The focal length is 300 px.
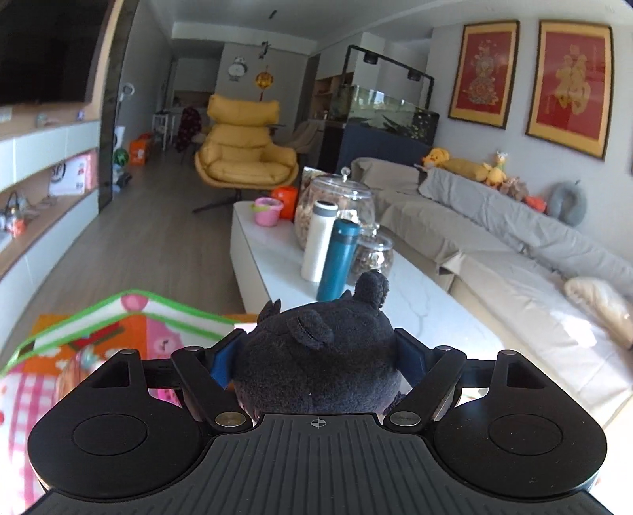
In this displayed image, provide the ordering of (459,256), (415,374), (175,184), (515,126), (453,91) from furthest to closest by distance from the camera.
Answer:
1. (175,184)
2. (453,91)
3. (515,126)
4. (459,256)
5. (415,374)

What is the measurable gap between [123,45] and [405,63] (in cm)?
320.2

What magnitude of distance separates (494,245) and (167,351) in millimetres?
1703

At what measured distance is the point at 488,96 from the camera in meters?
1.90

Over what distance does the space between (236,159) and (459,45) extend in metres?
2.41

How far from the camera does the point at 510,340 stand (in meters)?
1.05

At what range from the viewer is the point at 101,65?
1340mm

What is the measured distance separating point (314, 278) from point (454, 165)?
195.8 centimetres

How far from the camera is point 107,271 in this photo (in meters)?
1.29

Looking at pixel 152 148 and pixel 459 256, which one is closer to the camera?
pixel 459 256

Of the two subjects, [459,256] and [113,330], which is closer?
[113,330]

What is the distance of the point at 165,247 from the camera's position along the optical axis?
1.65 m

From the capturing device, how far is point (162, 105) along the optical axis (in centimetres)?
465.8

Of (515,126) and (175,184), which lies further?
(175,184)

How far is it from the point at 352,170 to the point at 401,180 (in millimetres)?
423

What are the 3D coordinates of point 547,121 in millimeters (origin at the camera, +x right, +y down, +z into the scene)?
(1649, -997, 1454)

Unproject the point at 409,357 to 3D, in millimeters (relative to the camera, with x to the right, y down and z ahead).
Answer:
(35, 36, 102)

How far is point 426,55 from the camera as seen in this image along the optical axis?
2732 mm

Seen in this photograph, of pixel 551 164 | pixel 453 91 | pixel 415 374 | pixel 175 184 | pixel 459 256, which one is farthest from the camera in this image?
pixel 175 184

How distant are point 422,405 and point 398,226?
1.88 metres

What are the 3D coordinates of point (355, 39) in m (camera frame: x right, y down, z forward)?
(0.536, -3.106, 3.274)

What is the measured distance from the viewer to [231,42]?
13.844 ft

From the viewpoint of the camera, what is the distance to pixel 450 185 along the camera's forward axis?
2150 mm
